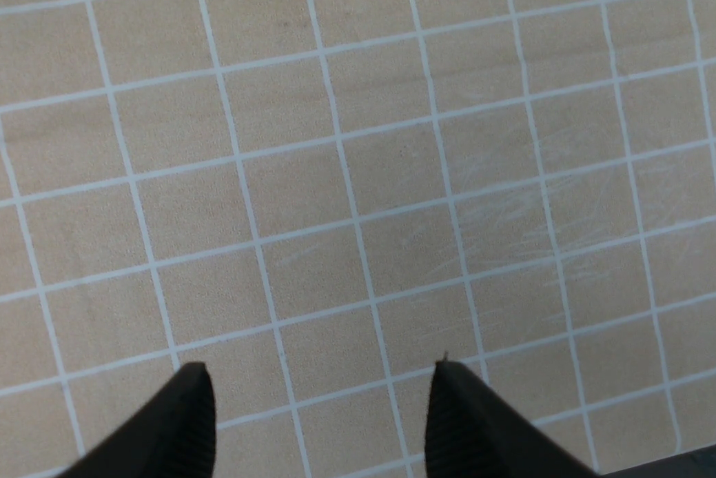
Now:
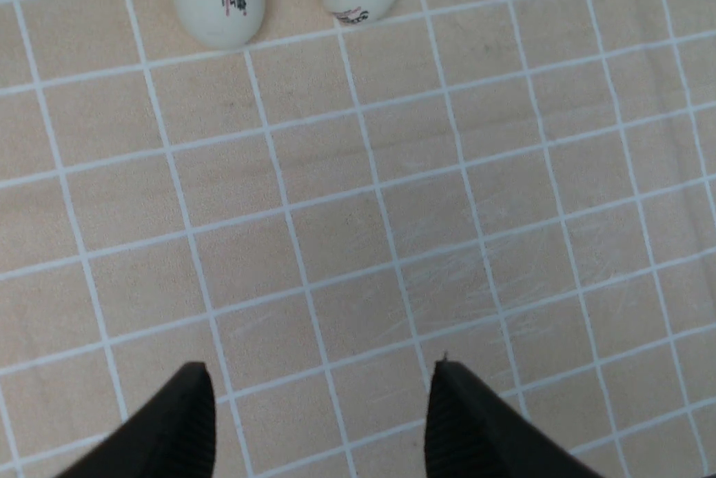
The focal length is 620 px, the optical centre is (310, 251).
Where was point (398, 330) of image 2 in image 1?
[448, 268]
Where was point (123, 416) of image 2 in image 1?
[167, 339]
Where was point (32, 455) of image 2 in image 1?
[77, 371]
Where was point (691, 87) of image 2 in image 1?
out of view
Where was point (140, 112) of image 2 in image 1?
[190, 28]
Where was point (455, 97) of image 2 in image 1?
[524, 24]
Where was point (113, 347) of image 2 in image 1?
[159, 270]
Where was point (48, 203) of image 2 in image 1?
[96, 121]
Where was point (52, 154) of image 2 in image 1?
[101, 71]
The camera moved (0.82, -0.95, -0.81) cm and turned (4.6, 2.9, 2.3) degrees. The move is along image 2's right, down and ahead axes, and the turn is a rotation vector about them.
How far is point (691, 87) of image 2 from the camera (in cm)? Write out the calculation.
Same point in image 1: out of view, so can't triangulate
Depth by eye ≈ 35.4 cm
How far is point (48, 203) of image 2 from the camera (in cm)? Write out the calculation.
Same point in image 1: (96, 121)
Lens distortion: small
With the camera's turn undone = (96, 121) rotated by (-4.6, -2.9, -2.3) degrees = (59, 180)
Parallax in y = 180 − 203 = -23 px
Pixels from centre = 180 − 251 = -71 px
Depth = (focal length × move down − pixels from centre × move ahead) / parallax = (620 × (-0.95) − (-71) × (-0.81)) / (-23) = (-589 − 57.51) / (-23) = -646.51 / (-23) = 28.1 cm
